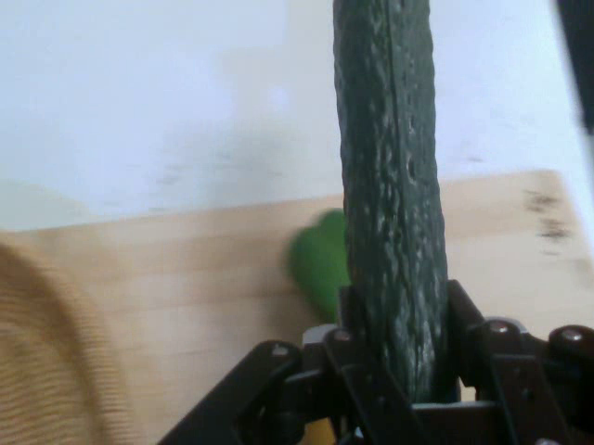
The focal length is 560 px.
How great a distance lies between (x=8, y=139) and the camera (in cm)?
42.5

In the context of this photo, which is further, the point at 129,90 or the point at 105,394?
the point at 129,90

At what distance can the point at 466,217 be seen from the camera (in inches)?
15.34

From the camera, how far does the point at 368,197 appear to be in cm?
15.4

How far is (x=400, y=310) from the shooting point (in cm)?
14.6

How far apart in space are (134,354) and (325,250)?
5.60 inches

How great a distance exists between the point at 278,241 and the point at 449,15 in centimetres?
24.5

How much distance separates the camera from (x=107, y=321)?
367 millimetres

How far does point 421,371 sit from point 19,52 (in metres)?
0.443

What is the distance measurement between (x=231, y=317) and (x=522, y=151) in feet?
0.791

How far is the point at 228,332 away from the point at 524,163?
0.242m

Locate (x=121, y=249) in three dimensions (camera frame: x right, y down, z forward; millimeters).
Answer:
(-121, 19, 386)

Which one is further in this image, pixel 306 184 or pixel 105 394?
pixel 306 184

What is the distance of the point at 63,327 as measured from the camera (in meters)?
0.320

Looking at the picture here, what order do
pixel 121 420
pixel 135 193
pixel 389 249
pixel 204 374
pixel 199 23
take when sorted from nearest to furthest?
pixel 389 249
pixel 121 420
pixel 204 374
pixel 135 193
pixel 199 23

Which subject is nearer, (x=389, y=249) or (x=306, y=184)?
(x=389, y=249)

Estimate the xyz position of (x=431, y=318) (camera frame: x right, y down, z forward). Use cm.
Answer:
(3.5, 2.6, 14.8)

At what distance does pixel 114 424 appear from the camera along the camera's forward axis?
30.3 centimetres

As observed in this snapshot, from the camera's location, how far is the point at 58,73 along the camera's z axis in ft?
1.476

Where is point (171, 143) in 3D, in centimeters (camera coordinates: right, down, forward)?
(-9.5, -5.9, 42.2)

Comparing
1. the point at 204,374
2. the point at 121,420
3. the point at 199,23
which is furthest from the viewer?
the point at 199,23

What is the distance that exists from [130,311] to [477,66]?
319 millimetres

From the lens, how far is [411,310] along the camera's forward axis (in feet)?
0.480
